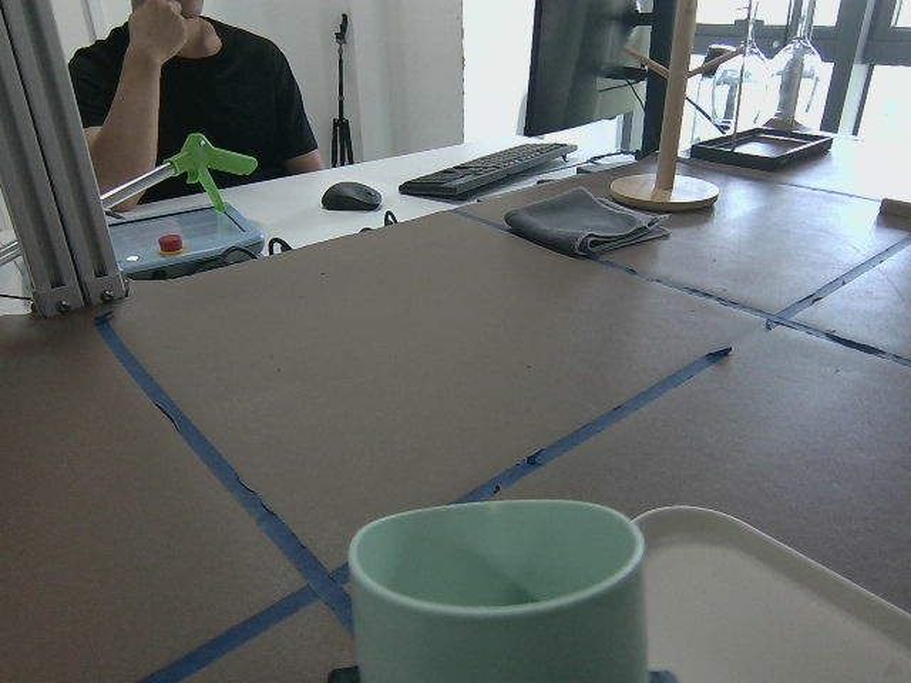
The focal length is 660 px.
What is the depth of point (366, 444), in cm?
37.4
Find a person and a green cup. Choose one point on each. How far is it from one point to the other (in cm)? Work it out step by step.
Person: pixel (201, 86), depth ~ 131.7 cm
Green cup: pixel (498, 591), depth ~ 17.2 cm
Gap in the image plane ~ 77.8 cm
Depth gap = 131.7 - 17.2 = 114.5 cm
Straight-line distance = sqrt(gap in the image plane**2 + depth gap**2) = sqrt(77.8**2 + 114.5**2) = 138.4 cm
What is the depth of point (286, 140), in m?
1.45
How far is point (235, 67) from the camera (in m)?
1.35
